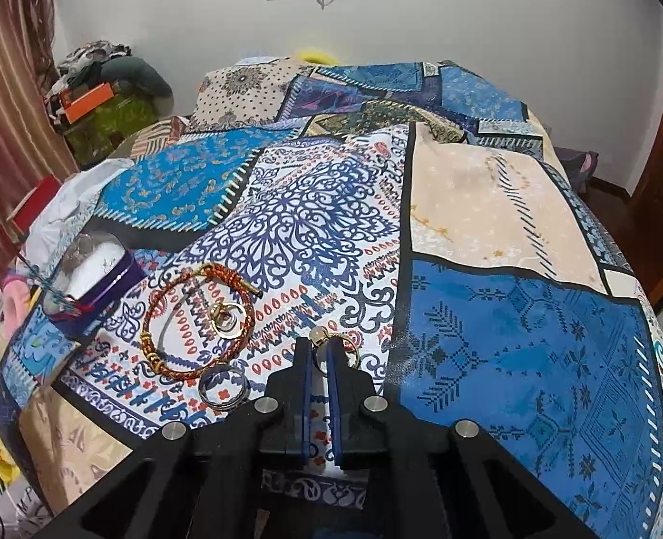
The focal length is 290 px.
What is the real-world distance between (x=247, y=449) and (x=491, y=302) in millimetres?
131

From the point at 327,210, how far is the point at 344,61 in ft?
4.54

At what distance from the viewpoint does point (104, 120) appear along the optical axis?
104.3cm

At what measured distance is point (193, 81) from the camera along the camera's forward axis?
4.227 ft

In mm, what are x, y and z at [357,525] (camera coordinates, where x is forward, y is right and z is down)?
(62, 9, 75)

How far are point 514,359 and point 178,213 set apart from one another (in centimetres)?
30.7

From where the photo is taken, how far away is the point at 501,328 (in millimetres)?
125

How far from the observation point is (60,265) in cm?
18.7

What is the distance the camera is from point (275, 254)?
0.16 meters

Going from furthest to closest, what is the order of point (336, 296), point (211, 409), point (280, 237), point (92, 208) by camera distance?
point (92, 208)
point (280, 237)
point (336, 296)
point (211, 409)

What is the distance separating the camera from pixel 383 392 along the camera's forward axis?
110 mm

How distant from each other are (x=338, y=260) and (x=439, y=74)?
70.5 centimetres

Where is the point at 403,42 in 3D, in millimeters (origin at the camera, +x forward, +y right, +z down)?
(1034, 353, -1051)

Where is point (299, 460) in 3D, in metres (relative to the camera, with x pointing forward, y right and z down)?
(0.064, -0.008, 0.049)

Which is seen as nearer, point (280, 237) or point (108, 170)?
point (280, 237)

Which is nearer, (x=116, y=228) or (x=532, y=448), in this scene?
(x=532, y=448)

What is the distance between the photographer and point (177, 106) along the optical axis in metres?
1.41

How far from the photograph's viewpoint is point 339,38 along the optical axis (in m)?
1.07

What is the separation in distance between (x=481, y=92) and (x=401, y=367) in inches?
26.79

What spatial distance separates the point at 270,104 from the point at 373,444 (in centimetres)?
62.6

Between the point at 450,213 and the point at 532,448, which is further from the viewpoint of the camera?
the point at 450,213

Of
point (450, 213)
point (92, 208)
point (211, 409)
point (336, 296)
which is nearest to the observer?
point (211, 409)

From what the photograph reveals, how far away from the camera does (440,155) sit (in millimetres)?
247
